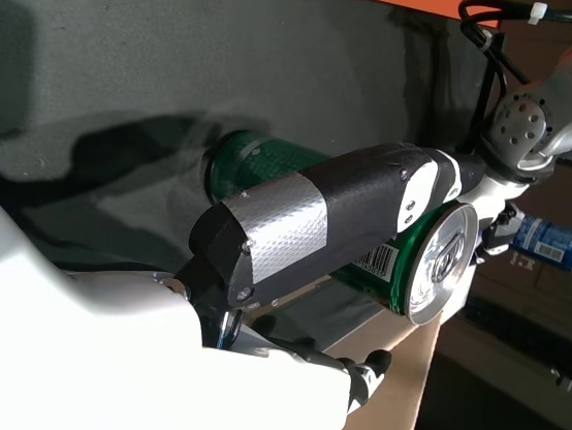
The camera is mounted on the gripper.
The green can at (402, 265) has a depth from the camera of 143 mm.
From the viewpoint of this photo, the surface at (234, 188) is 206 mm away.
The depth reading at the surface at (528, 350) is 621 mm.
